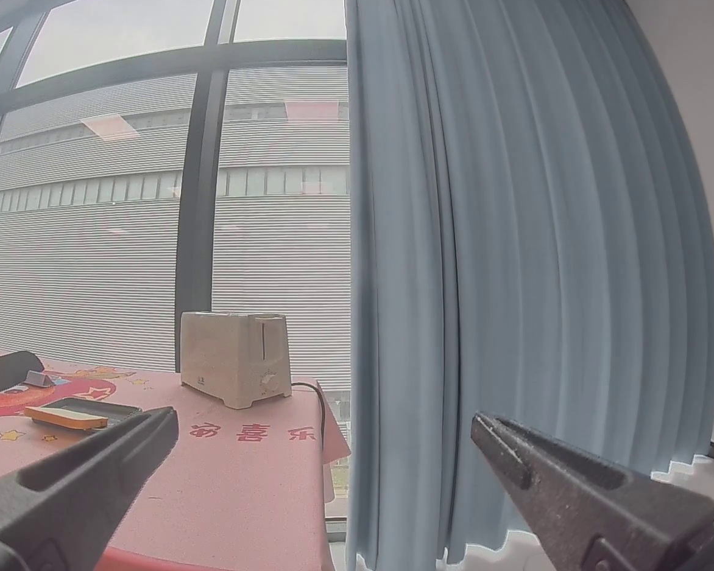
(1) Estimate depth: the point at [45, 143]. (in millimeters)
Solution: Roughly 971 mm.
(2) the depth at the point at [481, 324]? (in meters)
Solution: Roughly 0.796 m.
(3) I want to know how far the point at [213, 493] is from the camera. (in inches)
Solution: Roughly 8.1 in.
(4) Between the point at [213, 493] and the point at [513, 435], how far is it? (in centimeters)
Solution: Roughly 22.7 cm.
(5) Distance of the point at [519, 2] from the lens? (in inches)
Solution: Roughly 31.8 in.
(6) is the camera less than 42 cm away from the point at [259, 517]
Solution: Yes.
